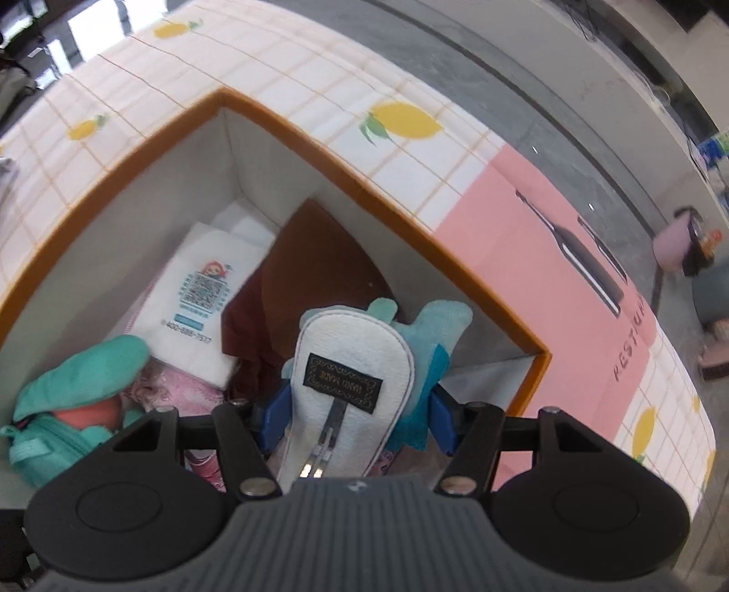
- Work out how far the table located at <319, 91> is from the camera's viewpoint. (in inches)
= 10.8
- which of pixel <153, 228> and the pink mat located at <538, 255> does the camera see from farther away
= pink mat located at <538, 255>
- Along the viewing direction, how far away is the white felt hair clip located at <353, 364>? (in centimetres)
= 11.9
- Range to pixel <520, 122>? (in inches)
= 35.5
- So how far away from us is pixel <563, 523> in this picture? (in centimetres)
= 4.7
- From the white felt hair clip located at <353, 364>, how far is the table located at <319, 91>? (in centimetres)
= 27.5
